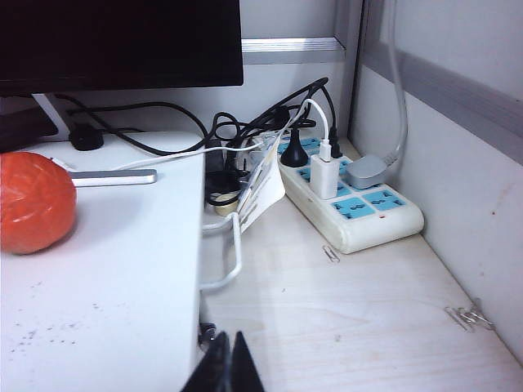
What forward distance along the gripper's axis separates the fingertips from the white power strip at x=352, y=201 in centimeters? about 28.7 cm
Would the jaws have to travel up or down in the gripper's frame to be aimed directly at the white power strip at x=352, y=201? down
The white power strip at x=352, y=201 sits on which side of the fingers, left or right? right
